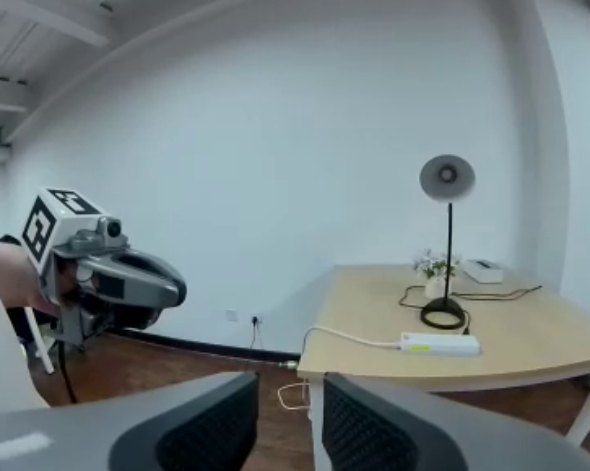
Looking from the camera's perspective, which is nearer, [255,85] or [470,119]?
[470,119]

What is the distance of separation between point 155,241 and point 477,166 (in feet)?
7.323

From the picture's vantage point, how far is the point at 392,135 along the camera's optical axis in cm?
129.0

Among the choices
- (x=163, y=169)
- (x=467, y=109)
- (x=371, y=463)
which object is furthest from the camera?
(x=163, y=169)

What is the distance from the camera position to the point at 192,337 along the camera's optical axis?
1.814 m

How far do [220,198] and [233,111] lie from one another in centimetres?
58.3

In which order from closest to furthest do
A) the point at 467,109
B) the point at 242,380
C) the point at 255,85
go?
the point at 242,380 → the point at 467,109 → the point at 255,85

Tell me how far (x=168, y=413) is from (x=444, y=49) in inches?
71.29

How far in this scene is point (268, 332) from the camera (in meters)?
1.635

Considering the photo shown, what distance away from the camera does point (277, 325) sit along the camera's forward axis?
5.289 feet

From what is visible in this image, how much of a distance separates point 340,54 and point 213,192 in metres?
1.176

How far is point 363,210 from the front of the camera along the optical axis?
54.49 inches

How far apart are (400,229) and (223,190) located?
1127 mm

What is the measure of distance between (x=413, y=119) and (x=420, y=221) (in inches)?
22.75

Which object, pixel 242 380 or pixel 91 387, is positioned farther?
pixel 91 387

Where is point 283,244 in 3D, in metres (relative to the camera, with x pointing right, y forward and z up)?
(-0.071, 1.524, -0.055)

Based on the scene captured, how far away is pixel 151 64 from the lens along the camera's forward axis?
160.4 cm

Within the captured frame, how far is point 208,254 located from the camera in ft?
5.454

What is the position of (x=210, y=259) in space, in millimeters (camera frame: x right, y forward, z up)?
(-595, 1664, -162)

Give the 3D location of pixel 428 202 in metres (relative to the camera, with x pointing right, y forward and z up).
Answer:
(0.747, 1.286, 0.195)

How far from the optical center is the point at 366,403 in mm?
73

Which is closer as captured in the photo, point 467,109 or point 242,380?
point 242,380

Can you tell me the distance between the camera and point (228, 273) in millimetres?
1645
